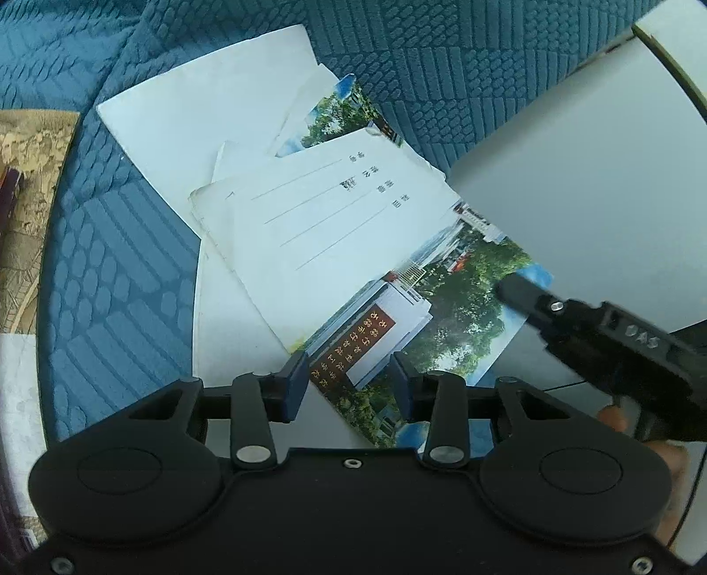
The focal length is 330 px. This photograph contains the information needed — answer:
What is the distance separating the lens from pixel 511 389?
3.45 inches

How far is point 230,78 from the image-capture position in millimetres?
198

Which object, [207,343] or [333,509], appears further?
[207,343]

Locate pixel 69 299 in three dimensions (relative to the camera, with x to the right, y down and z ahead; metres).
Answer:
(-0.128, 0.007, 0.110)

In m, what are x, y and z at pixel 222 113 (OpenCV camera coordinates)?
(-0.088, -0.113, 0.192)

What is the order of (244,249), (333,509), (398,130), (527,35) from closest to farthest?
1. (333,509)
2. (244,249)
3. (527,35)
4. (398,130)

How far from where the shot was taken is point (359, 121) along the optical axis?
10.92 inches

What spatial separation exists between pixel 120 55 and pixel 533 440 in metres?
0.31

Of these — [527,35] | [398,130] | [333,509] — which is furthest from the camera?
[398,130]

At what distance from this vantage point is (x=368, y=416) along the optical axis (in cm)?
17.3

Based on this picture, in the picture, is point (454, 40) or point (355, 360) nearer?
point (355, 360)

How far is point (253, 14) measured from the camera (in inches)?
7.50

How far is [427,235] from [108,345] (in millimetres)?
238

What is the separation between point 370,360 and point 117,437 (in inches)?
5.83

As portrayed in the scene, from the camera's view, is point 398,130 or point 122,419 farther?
point 398,130

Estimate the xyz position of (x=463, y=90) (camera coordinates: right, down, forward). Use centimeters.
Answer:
(10.5, -18.4, 27.1)

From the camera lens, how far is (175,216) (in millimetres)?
160

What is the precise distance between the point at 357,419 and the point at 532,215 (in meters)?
0.32

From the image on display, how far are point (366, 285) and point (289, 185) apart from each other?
0.260 feet

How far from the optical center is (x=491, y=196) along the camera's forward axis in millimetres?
400

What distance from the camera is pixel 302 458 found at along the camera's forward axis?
0.06m

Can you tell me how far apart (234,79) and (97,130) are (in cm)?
10.7

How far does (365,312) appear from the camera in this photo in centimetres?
20.2
